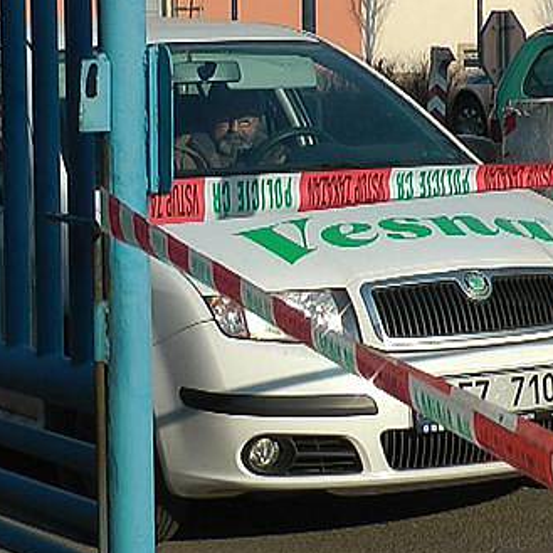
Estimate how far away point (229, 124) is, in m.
7.328
